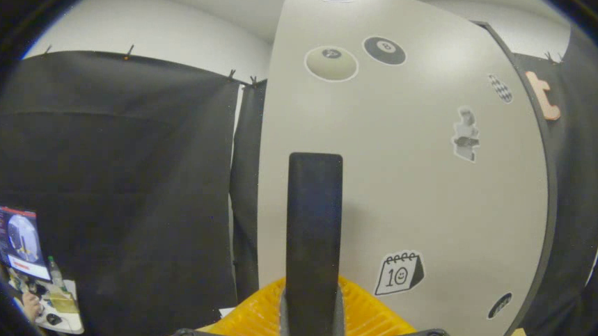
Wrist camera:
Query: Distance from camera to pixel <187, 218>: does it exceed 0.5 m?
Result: Yes
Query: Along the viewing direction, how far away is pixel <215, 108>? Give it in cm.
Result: Roughly 124.5 cm from the viewpoint.
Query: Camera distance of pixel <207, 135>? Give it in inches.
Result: That's 46.7 in.
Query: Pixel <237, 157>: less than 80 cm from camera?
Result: No
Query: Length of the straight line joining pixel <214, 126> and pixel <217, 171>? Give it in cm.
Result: Best guess: 30.2 cm.
